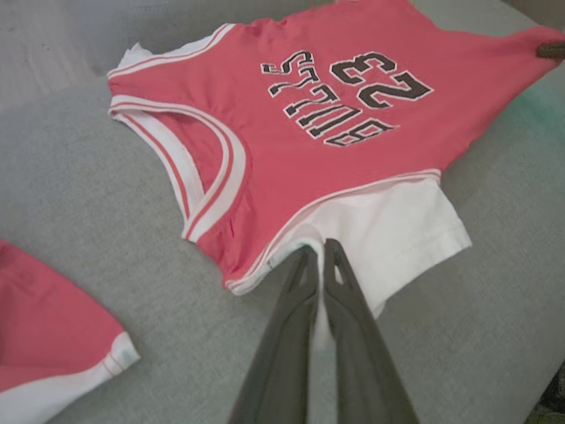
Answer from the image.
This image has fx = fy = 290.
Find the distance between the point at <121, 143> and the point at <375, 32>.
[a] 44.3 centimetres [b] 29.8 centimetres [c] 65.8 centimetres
b
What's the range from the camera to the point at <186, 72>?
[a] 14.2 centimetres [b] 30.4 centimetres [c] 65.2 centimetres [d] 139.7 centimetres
b
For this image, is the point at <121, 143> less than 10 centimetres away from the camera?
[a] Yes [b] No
b
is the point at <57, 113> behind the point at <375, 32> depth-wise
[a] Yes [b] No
b
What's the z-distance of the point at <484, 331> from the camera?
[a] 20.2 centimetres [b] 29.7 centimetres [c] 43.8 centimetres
a
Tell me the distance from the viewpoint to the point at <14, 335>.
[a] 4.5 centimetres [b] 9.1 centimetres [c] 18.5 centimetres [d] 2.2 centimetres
c
